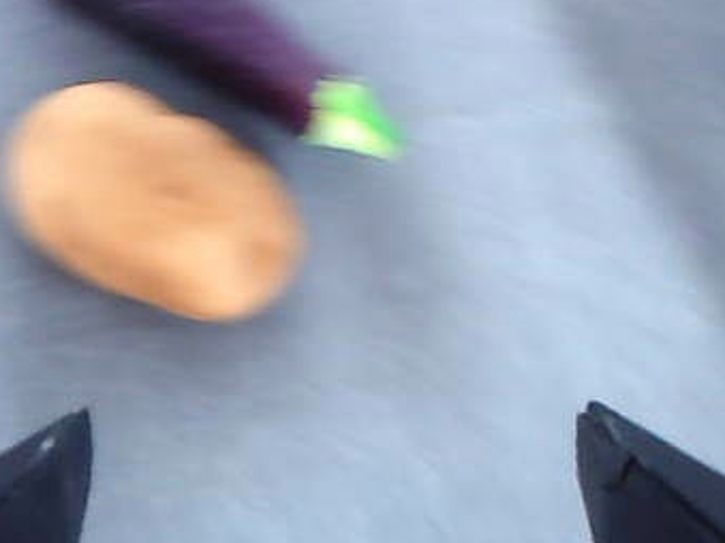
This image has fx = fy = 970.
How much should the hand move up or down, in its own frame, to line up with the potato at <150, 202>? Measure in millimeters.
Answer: Down 21 mm.
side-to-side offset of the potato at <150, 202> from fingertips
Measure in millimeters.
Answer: Left 57 mm.
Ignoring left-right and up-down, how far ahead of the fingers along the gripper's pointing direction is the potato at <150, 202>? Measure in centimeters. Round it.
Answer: 17 cm.
